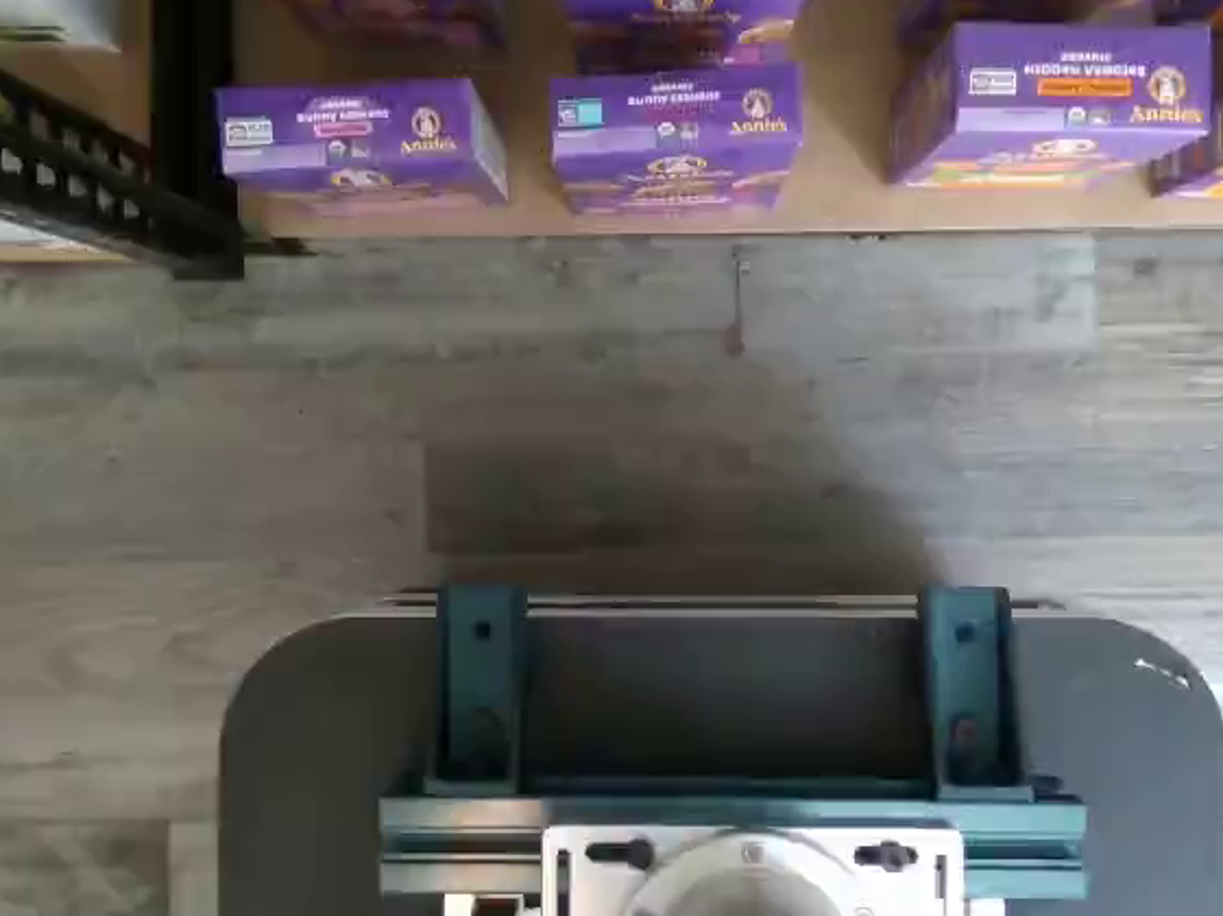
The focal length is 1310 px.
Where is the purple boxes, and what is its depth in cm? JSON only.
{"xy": [679, 138], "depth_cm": 72.0}
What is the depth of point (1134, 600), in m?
0.983
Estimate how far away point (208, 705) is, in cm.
101.1
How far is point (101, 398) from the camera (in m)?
1.013
